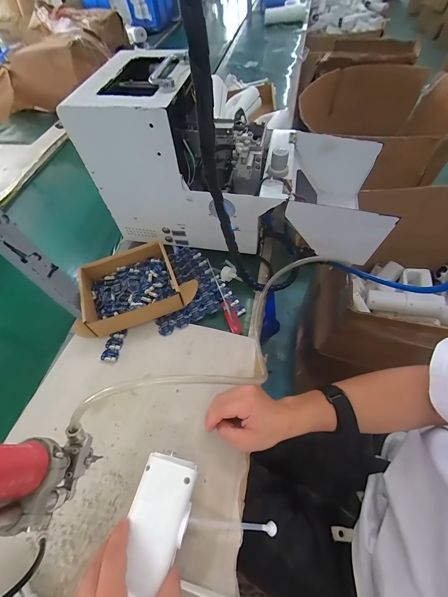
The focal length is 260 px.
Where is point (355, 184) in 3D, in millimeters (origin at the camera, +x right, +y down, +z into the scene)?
(323, -281, 639)

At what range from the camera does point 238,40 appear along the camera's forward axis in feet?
4.31

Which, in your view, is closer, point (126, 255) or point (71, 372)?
point (71, 372)

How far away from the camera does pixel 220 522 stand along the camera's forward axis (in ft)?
1.05

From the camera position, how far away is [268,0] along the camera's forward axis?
132.0 cm

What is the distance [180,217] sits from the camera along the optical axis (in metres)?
0.50

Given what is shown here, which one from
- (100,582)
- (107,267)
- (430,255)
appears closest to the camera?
(100,582)

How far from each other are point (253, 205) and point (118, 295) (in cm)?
29.1

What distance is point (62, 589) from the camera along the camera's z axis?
11.81 inches

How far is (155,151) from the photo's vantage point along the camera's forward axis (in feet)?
1.28

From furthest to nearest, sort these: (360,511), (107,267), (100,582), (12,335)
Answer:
(12,335), (107,267), (360,511), (100,582)

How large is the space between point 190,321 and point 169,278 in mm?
94

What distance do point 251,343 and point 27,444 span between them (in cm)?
32.2

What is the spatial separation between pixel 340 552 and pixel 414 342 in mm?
411

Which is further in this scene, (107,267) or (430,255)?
(430,255)

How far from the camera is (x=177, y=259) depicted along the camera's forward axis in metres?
0.55

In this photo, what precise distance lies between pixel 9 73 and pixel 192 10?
3.696 ft

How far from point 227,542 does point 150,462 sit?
0.14 metres

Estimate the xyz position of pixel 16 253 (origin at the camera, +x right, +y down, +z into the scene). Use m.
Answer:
(-0.272, -0.059, 0.339)

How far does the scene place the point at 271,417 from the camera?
34.3 cm

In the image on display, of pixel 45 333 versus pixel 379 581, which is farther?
pixel 45 333

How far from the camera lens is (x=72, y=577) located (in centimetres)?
30.3

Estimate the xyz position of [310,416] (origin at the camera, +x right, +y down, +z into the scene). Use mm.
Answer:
(121, 165, 361)
